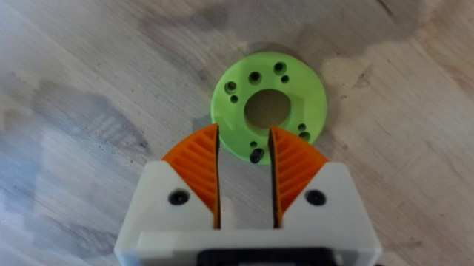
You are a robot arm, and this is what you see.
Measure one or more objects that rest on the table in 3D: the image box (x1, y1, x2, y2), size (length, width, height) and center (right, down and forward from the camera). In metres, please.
- green plastic ring: [211, 52, 327, 165]; [0.083, 0.078, 0.020]; [0.023, -0.022, 0.208] m

